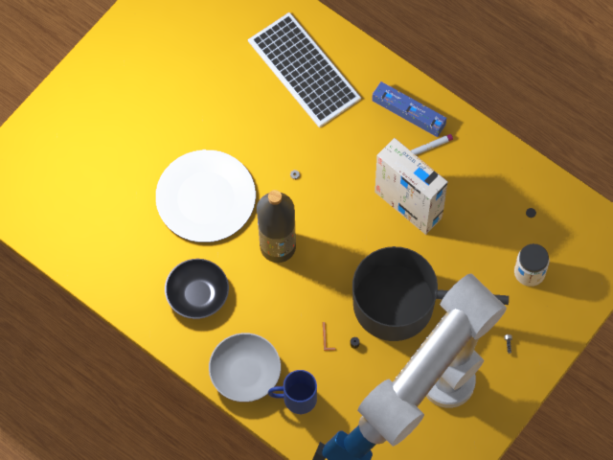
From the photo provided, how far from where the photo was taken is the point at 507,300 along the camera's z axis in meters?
4.395

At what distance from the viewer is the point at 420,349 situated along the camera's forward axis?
401.0 centimetres

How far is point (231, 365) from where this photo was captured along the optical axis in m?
4.489

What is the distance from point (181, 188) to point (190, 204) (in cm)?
4.9

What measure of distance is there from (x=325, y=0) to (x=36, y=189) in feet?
4.870

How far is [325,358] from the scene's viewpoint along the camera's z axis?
4498 millimetres

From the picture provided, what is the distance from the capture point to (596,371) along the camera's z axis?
17.614 ft

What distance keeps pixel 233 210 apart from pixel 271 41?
1.522 feet

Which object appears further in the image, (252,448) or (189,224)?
(252,448)

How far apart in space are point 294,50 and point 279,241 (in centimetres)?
57.8

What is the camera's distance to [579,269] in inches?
180.14

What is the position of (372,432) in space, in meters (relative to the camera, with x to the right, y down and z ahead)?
(0.138, 0.426, 4.001)

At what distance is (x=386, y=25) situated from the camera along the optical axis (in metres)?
5.783

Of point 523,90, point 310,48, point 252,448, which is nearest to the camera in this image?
point 310,48

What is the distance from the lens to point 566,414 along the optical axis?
5323mm

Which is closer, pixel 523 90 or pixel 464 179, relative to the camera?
pixel 464 179

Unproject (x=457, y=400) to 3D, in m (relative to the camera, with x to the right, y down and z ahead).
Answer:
(0.351, 0.395, 4.421)
